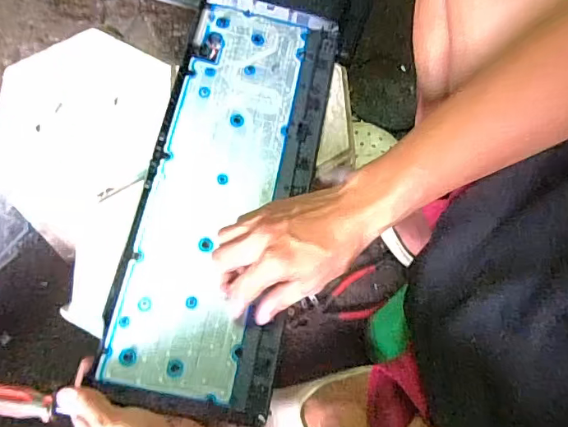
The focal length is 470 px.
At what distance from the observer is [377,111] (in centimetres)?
81.3

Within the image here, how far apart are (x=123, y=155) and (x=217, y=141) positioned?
103mm

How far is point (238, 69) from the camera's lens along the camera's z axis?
530mm

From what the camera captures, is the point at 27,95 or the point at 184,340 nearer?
the point at 184,340

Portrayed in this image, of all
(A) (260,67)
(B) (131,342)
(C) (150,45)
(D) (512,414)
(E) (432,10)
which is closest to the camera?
(D) (512,414)

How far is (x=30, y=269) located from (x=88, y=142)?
0.308 m

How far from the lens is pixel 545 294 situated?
1.158 ft

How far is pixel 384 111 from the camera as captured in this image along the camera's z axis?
0.815 meters

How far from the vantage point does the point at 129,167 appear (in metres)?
0.500

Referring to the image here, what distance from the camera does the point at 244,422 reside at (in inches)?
16.61

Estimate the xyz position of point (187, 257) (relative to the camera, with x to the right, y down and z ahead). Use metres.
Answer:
(-0.096, 0.043, 0.460)

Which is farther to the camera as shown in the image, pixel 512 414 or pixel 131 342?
pixel 131 342

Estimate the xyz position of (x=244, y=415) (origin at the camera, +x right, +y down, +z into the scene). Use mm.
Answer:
(-36, 182, 424)

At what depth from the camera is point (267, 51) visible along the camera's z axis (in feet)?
1.785

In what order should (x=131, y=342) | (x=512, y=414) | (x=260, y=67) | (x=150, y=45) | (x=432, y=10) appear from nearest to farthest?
1. (x=512, y=414)
2. (x=131, y=342)
3. (x=432, y=10)
4. (x=260, y=67)
5. (x=150, y=45)

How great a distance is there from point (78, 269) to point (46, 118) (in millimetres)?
172

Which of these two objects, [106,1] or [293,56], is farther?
[106,1]

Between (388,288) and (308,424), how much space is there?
24.9 centimetres

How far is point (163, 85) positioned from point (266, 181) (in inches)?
6.32

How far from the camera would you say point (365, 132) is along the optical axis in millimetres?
754

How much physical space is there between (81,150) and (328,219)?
0.932 feet

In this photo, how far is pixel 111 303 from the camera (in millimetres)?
440

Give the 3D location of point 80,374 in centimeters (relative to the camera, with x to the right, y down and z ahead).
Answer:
(-18.3, 14.4, 41.7)
